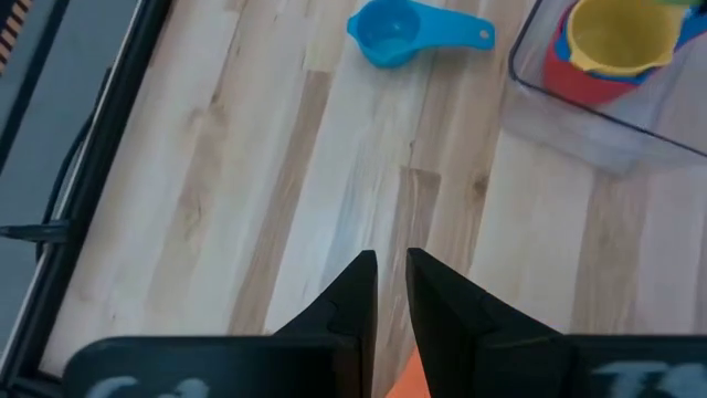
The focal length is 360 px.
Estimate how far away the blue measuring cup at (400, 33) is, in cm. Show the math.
Actual size ≈ 13.9 cm
Endpoints: (349, 33), (494, 33)
Size in the image = 494 - 349 = 145 px
Distance from the camera = focal length · actual size / size in the image = 360 · 13.9 / 145 = 34.5 cm
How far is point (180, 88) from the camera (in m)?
0.405
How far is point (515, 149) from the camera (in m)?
0.337
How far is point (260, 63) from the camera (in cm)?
39.6
